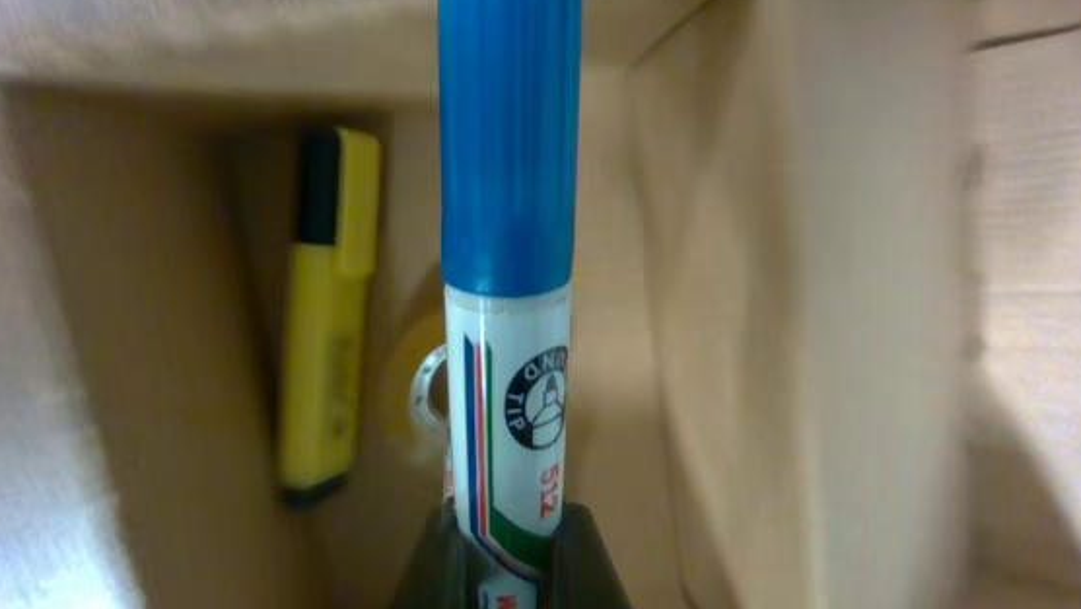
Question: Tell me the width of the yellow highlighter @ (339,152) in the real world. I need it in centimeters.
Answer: 2.4 centimeters

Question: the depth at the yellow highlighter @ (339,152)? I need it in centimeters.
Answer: 18.8 centimeters

